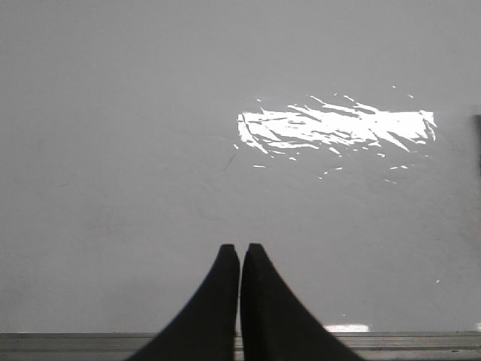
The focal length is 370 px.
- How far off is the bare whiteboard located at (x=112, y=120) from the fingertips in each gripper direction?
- 9.8 cm left, 0.2 cm up, 19.0 cm forward.
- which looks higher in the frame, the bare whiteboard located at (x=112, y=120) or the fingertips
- The bare whiteboard located at (x=112, y=120).
